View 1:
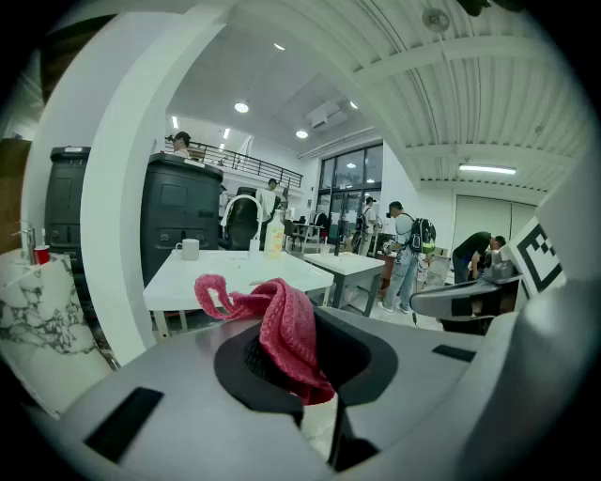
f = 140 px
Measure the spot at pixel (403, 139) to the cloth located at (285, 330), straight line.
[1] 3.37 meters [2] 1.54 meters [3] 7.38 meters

1

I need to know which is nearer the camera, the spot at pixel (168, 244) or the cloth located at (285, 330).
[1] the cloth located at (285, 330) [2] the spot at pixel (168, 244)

1

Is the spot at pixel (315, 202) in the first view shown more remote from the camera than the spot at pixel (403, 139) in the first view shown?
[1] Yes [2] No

1

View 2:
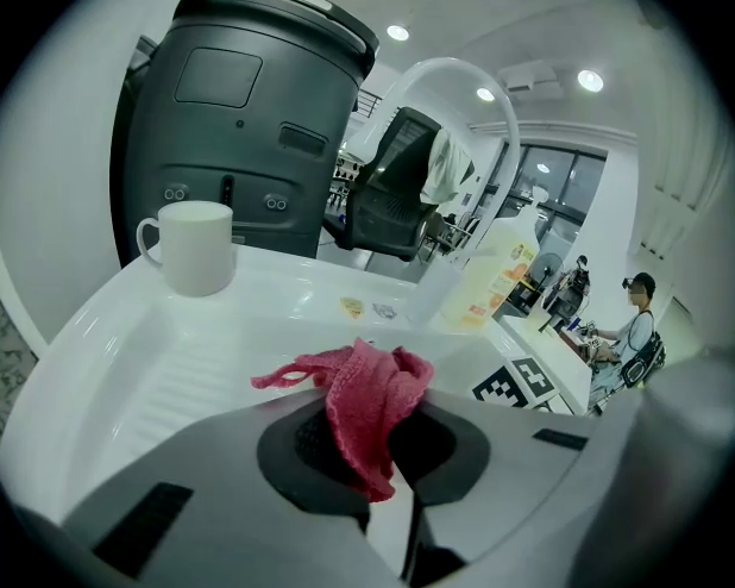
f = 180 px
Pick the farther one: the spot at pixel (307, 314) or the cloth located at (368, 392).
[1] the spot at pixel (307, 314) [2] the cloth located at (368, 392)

1

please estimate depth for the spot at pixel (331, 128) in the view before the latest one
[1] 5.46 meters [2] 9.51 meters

1

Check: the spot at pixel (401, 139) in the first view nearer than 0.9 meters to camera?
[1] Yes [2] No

2

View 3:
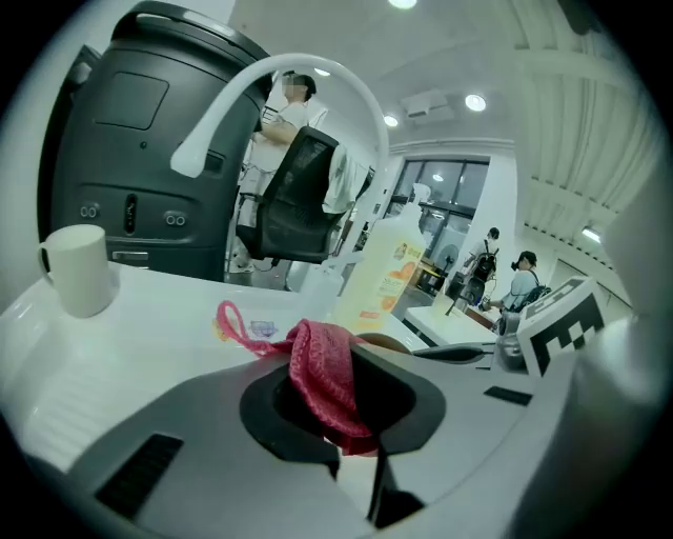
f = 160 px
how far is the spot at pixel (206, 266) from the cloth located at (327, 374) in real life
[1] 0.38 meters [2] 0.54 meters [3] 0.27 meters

2

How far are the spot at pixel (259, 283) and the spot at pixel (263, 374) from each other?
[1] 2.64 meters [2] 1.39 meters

2

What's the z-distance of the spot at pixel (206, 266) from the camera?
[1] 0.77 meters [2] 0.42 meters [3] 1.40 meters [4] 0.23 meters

2

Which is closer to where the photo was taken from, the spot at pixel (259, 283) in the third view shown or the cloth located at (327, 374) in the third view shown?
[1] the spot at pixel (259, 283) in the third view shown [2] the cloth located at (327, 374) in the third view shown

2

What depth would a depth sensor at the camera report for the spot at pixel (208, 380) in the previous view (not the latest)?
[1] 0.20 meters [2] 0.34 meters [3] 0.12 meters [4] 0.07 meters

3

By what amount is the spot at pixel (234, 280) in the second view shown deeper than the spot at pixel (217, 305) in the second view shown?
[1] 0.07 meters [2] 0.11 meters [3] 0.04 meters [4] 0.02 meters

3

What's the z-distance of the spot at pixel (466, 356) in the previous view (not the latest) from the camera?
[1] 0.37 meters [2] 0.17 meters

1

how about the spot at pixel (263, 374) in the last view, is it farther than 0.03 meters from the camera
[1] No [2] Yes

2

